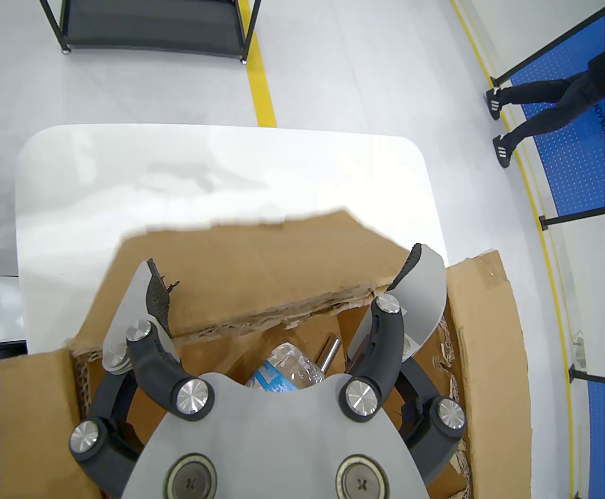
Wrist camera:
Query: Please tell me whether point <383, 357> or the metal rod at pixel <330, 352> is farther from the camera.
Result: metal rod at pixel <330, 352>
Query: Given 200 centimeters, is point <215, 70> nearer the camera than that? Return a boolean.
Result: true
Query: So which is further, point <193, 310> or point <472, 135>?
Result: point <472, 135>
